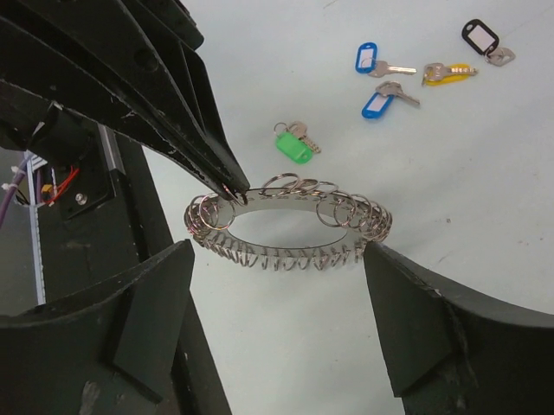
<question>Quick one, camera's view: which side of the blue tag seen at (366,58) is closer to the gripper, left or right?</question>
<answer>left</answer>
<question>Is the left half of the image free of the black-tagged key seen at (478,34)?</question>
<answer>yes</answer>
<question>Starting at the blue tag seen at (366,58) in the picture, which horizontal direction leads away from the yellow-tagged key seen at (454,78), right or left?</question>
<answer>left</answer>
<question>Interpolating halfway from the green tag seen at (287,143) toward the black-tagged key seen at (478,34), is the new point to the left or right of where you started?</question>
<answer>right</answer>
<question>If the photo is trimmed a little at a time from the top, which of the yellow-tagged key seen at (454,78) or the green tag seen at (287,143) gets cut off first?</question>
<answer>the yellow-tagged key</answer>
